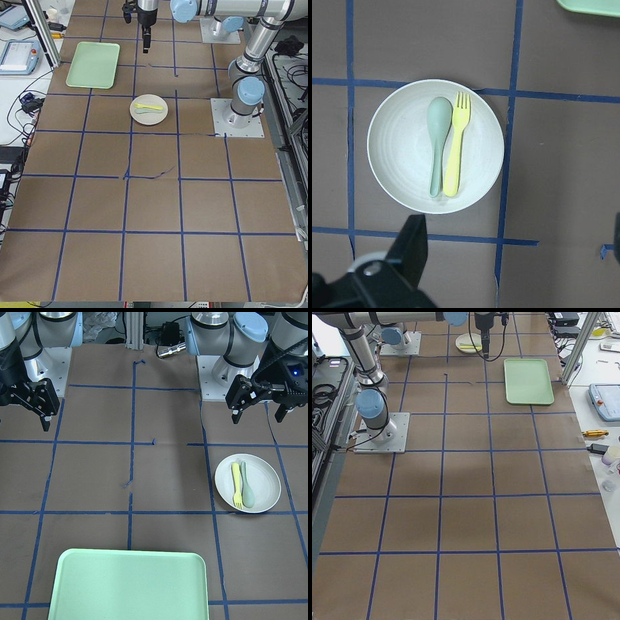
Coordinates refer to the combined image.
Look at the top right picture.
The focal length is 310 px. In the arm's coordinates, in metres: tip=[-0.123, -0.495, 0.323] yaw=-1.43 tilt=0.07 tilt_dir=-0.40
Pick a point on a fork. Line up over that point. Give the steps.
Fork: pixel (454, 151)
Spot straight below the gripper: (502, 141)
Offset right in the picture: about -0.072 m
Offset up in the picture: about -0.014 m
Picture right, in the arm's axes = (cos(yaw), sin(yaw)) = (cos(-1.43), sin(-1.43)) = (0.140, -0.990)
Picture up, in the arm's axes = (-sin(yaw), cos(yaw)) = (0.990, 0.140)
Move = offset right * picture right + offset up * picture up = -0.072 * (0.140, -0.990) + (-0.014) * (0.990, 0.140) = (-0.024, 0.069) m
Goal = tip + move = (-0.123, -0.495) + (-0.024, 0.069) = (-0.147, -0.426) m
Distance to move = sqrt((-0.024)^2 + 0.069^2) = 0.073 m
Lined up before moving (within 0.02 m)? 0.073 >= 0.02, so no
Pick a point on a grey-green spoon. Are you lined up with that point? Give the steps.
Grey-green spoon: pixel (436, 141)
Spot straight below the gripper: (502, 141)
Offset right in the picture: about -0.099 m
Offset up in the picture: about 0.001 m
Picture right, in the arm's axes = (cos(yaw), sin(yaw)) = (cos(-1.43), sin(-1.43)) = (0.140, -0.990)
Picture up, in the arm's axes = (-sin(yaw), cos(yaw)) = (0.990, 0.140)
Move = offset right * picture right + offset up * picture up = -0.099 * (0.140, -0.990) + 0.001 * (0.990, 0.140) = (-0.013, 0.098) m
Goal = tip + move = (-0.123, -0.495) + (-0.013, 0.098) = (-0.136, -0.397) m
Distance to move = sqrt((-0.013)^2 + 0.098^2) = 0.099 m
Lined up (within 0.02 m)? 0.099 >= 0.02, so no
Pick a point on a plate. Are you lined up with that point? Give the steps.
Plate: pixel (397, 147)
Spot straight below the gripper: (502, 141)
Offset right in the picture: about -0.160 m
Offset up in the picture: about -0.009 m
Picture right, in the arm's axes = (cos(yaw), sin(yaw)) = (cos(-1.43), sin(-1.43)) = (0.140, -0.990)
Picture up, in the arm's axes = (-sin(yaw), cos(yaw)) = (0.990, 0.140)
Move = offset right * picture right + offset up * picture up = -0.160 * (0.140, -0.990) + (-0.009) * (0.990, 0.140) = (-0.031, 0.157) m
Goal = tip + move = (-0.123, -0.495) + (-0.031, 0.157) = (-0.154, -0.338) m
Distance to move = sqrt((-0.031)^2 + 0.157^2) = 0.160 m
Lined up (within 0.02 m)? 0.160 >= 0.02, so no
